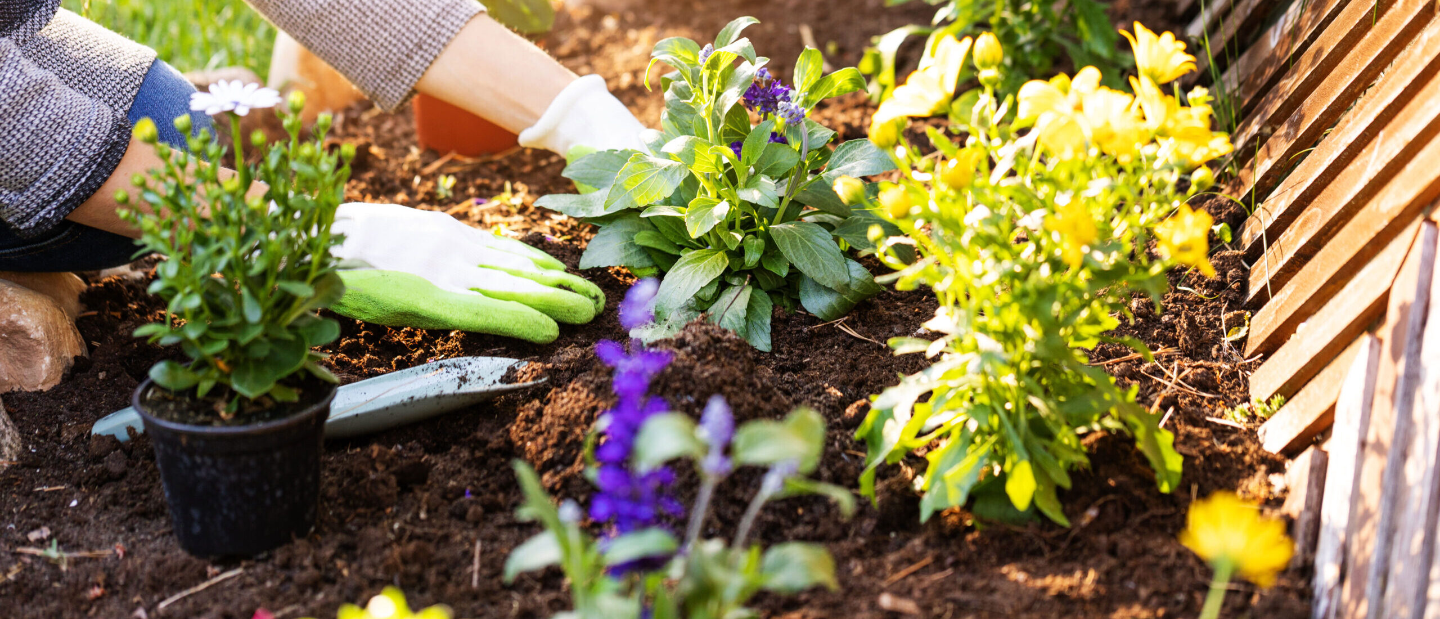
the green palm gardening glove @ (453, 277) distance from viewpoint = 0.865 m
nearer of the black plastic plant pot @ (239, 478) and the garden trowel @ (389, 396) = the black plastic plant pot
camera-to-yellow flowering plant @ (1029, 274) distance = 0.622 m
